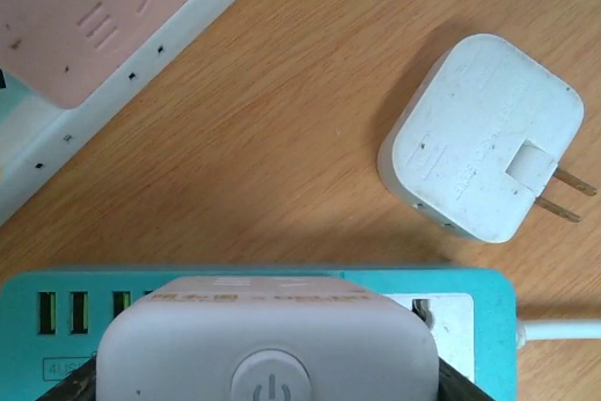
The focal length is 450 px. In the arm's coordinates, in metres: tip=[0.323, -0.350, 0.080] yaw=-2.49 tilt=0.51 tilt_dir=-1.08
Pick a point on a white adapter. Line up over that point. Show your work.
White adapter: at (471, 153)
Spot straight below the gripper: (269, 380)
Error right in the image ~ 0.074 m
Error up in the image ~ 0.061 m
Image right, in the arm's axes = (cos(yaw), sin(yaw)) = (cos(-2.49), sin(-2.49)) = (-0.795, -0.606)
Image up, in the arm's axes = (-sin(yaw), cos(yaw)) = (0.606, -0.795)
Move = error right * image right + error up * image up = 0.074 * (-0.795, -0.606) + 0.061 * (0.606, -0.795) = (-0.022, -0.093) m
Goal = tip + move = (0.323, -0.350) + (-0.022, -0.093) = (0.301, -0.443) m
Distance to move = sqrt((-0.022)**2 + (-0.093)**2) = 0.096 m
Already lined up (within 0.02 m)? 0.096 >= 0.02, so no
